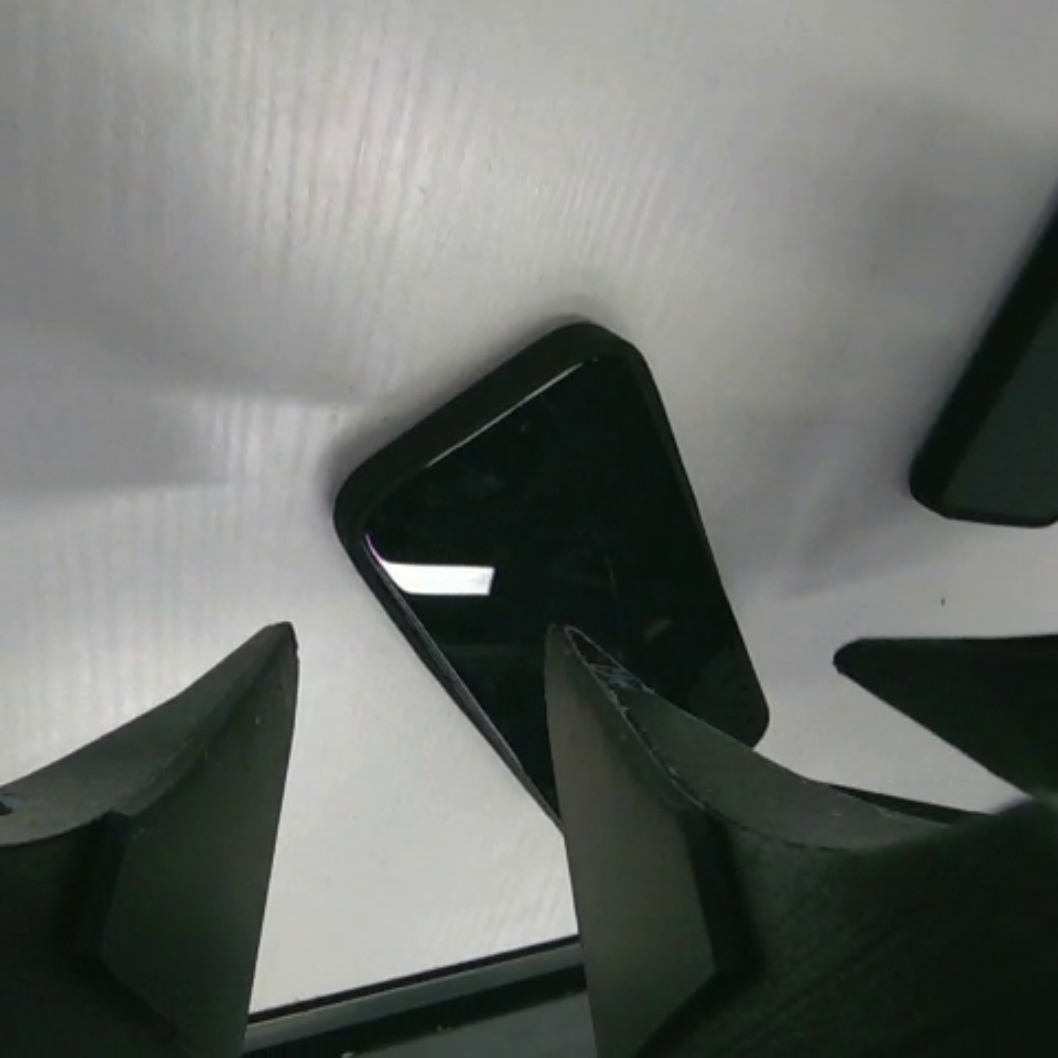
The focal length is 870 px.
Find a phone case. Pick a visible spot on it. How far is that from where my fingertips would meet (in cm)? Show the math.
Where the fingertips would meet: at (419, 642), depth ≈ 14.9 cm
Phone case: at (569, 338), depth ≈ 18.0 cm
Ahead = object depth - fingertip depth = 18.0 - 14.9 = 3.1 cm
Right of the fingertips ≈ 3.1 cm
Down from the fingertips ≈ -6.0 cm
Total distance = sqrt(ahead^2 + right^2 + down^2) = sqrt(3.1^2 + 3.1^2 + (-6.0)^2) = 7.4 cm
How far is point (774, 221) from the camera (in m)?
0.190
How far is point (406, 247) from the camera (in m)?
0.162
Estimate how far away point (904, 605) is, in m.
0.293
